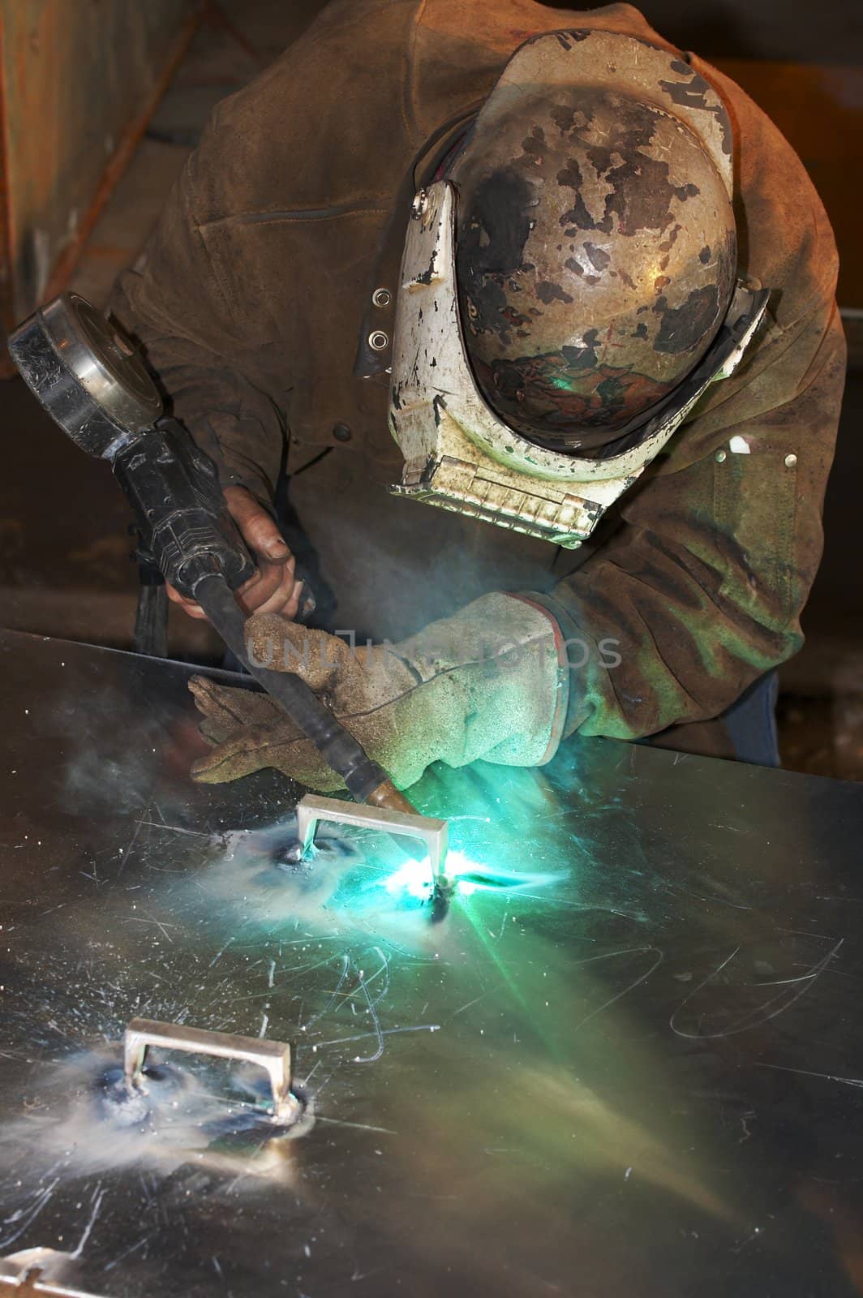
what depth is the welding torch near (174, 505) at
Roughly 4.3 feet.
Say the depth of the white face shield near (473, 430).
Roughly 3.9 feet.
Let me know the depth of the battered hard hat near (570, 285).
Roughly 3.7 feet.
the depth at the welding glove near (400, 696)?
Roughly 4.2 feet.
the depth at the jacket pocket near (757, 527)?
Roughly 4.6 feet.
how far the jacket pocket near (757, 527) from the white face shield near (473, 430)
Roughly 0.9 feet.
